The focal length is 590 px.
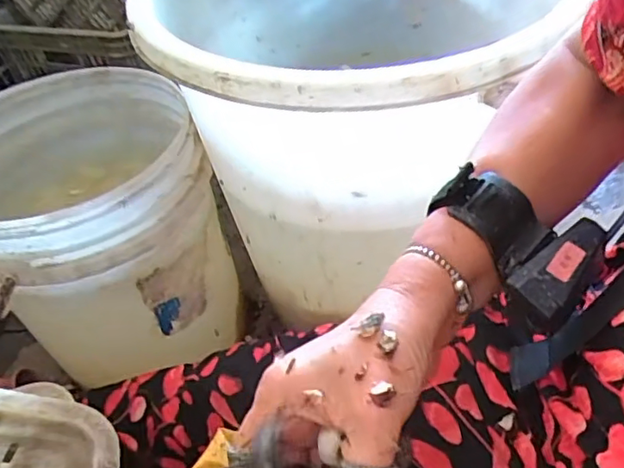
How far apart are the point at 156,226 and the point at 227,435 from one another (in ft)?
0.841

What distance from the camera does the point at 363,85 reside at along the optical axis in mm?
452

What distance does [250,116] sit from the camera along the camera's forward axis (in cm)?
51.1

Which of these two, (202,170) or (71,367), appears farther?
(71,367)

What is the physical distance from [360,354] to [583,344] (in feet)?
0.456

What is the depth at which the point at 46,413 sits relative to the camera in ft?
1.432

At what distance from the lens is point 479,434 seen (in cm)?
39.4

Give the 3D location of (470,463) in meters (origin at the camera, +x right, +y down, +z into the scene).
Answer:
(0.111, 0.160, 0.398)

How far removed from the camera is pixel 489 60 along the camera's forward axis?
451 mm

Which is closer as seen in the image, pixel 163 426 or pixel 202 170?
pixel 163 426

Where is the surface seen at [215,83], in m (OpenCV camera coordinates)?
(-0.078, -0.124, 0.496)

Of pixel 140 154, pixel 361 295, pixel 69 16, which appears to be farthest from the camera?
pixel 69 16

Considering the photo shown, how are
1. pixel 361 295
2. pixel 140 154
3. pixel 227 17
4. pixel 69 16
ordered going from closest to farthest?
pixel 361 295, pixel 227 17, pixel 140 154, pixel 69 16

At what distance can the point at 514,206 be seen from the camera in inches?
11.94

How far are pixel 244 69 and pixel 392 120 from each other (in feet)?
0.411

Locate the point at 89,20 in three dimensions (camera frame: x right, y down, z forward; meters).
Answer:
(-0.426, -0.413, 1.198)

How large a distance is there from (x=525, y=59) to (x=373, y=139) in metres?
0.138

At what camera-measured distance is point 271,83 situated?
0.467 metres

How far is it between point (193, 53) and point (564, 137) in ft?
1.080

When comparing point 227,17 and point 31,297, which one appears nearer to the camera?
point 31,297

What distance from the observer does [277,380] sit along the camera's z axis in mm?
279

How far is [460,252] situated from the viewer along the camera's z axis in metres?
0.299

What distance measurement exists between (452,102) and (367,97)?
0.072m
